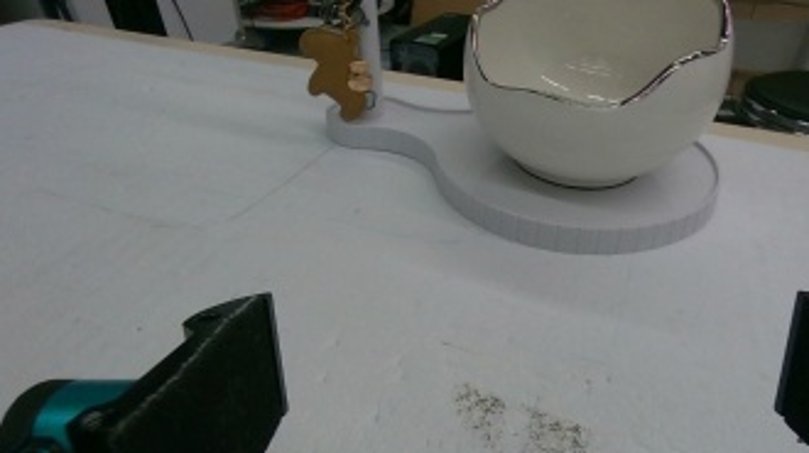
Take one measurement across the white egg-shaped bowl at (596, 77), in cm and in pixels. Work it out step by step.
Real size ≈ 12.2 cm
Edge pixels: (469, 94), (724, 94)
Size in pixels = 724 - 469 = 255 px
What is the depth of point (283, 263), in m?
0.255
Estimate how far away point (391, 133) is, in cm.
34.0
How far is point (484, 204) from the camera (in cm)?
27.6
